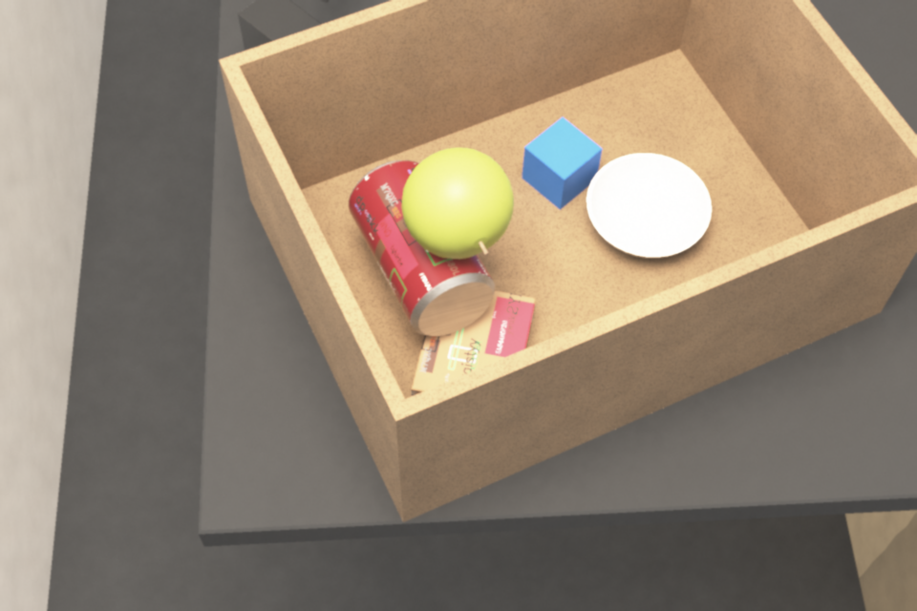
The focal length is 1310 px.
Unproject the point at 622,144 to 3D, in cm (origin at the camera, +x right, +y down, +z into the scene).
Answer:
(13.4, -13.2, 107.9)

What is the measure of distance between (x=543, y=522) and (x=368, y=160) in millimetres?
328

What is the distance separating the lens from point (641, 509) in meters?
0.93

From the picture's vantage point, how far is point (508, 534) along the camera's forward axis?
175.9 centimetres

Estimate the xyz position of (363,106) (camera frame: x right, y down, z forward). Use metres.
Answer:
(-0.072, -0.152, 1.000)

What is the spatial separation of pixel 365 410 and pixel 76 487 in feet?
3.37

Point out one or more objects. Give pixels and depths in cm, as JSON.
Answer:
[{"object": "can", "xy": [411, 267], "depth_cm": 91.8}]

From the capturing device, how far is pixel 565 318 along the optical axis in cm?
99.8

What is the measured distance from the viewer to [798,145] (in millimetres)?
1006

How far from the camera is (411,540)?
175.3 centimetres

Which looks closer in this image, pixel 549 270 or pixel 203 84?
pixel 549 270

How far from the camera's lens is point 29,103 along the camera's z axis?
5.654 ft

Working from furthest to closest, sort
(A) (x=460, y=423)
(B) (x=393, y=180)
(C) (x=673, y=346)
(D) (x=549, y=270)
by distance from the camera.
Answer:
(D) (x=549, y=270) > (B) (x=393, y=180) > (C) (x=673, y=346) > (A) (x=460, y=423)

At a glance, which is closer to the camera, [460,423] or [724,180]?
[460,423]

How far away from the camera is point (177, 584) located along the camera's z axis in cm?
172.0

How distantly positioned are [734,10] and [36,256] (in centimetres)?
105.7

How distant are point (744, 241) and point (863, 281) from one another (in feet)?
0.41

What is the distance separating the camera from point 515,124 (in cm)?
108.8
